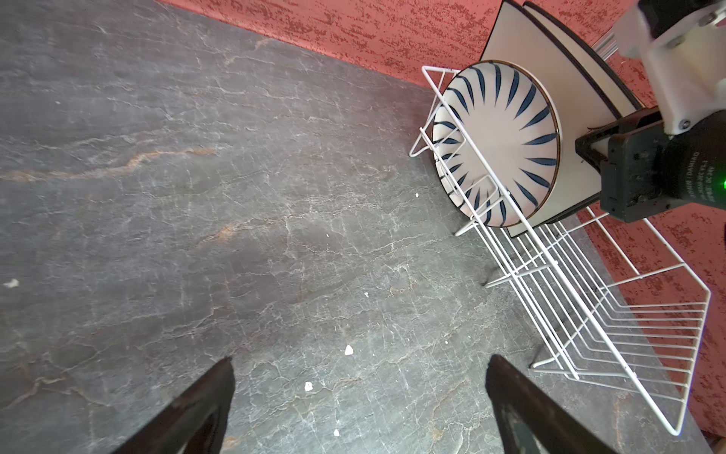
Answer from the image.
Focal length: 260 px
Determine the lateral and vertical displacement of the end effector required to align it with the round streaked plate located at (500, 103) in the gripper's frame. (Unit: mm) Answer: Shift 173 millimetres to the right and 73 millimetres up.
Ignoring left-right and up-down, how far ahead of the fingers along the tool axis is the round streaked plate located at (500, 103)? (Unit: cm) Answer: Approximately 27.3 centimetres.
